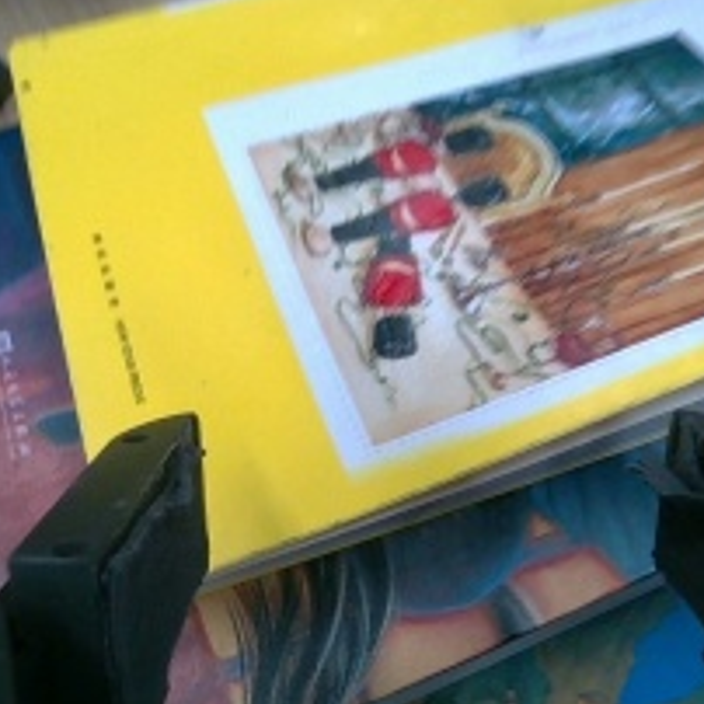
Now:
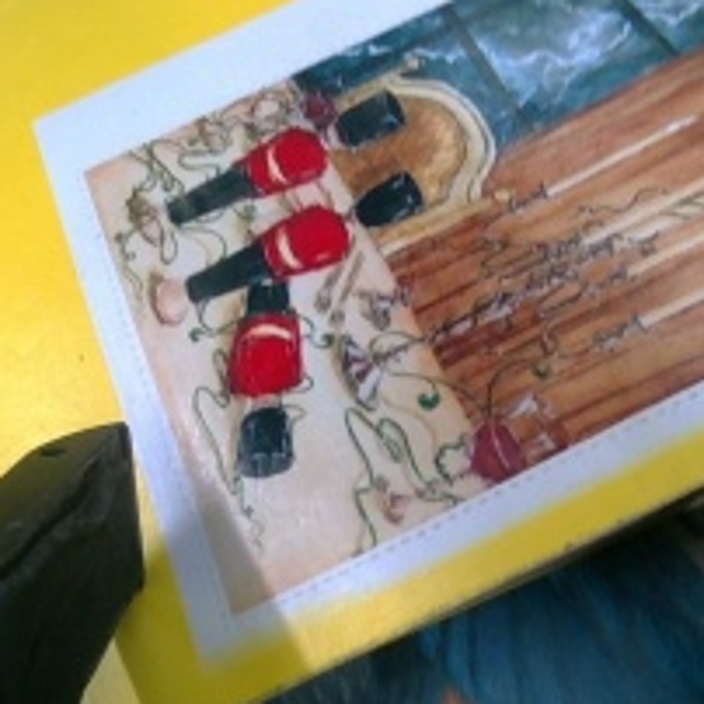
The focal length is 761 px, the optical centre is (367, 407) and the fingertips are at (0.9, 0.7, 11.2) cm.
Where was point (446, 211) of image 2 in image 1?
[527, 202]
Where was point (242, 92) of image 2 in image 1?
[370, 110]
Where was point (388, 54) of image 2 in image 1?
[481, 101]
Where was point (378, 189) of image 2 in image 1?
[476, 184]
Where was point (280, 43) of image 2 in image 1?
[398, 83]
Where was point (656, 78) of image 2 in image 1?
[672, 137]
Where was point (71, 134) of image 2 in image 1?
[235, 121]
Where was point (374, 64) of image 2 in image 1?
[471, 106]
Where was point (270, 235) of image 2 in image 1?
[395, 205]
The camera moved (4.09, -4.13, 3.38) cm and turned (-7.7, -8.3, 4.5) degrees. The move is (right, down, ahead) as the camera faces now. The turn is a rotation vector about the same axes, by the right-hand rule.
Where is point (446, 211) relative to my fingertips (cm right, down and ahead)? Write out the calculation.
In image 1: (527, 202)
Lens distortion: small
Corrected for the turn = (527, 202) rotated by (7.7, 8.3, -4.5) degrees = (635, 58)
Shift in x = 635 - 446 = 189 px
Pixels from centre = 635 - 367 = 268 px
Depth = (focal length * move right - pixels from centre * move ahead) / shift = (761 * 4.09 - 268 * 3.38) / 189 = (3112.49 - 905.84) / 189 = 2206.65 / 189 = 11.7 cm
Right of the camera = (x - centre x) * depth / focal length = (446 - 367) * 11.7 / 761 = 1.2 cm
Down from the camera = (y - centre y) * depth / focal length = (211 - 407) * 11.7 / 761 = -3.0 cm
From the fingertips = (right, down, depth) - fingertips = (1.2, -3.0, 11.7) - (0.9, 0.7, 11.2) = (0.3, -3.7, 0.5) cm
If I closed now, would that point be between the fingertips? no
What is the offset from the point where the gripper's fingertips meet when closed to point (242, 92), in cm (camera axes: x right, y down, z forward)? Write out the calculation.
In image 1: (370, 110)
Lens distortion: small
Corrected for the turn = (370, 110) rotated by (7.7, 8.3, -4.5) degrees = (456, -22)
Shift in x = 456 - 242 = 214 px
Pixels from centre = 456 - 367 = 89 px
Depth = (focal length * move right - pixels from centre * move ahead) / shift = (761 * 4.09 - 89 * 3.38) / 214 = (3112.49 - 300.82) / 214 = 2811.67 / 214 = 13.1 cm
Right of the camera = (x - centre x) * depth / focal length = (242 - 367) * 13.1 / 761 = -2.2 cm
Down from the camera = (y - centre y) * depth / focal length = (92 - 407) * 13.1 / 761 = -5.4 cm
From the fingertips = (right, down, depth) - fingertips = (-2.2, -5.4, 13.1) - (0.9, 0.7, 11.2) = (-3.1, -6.1, 1.9) cm
If I closed now, would that point be between the fingertips? no
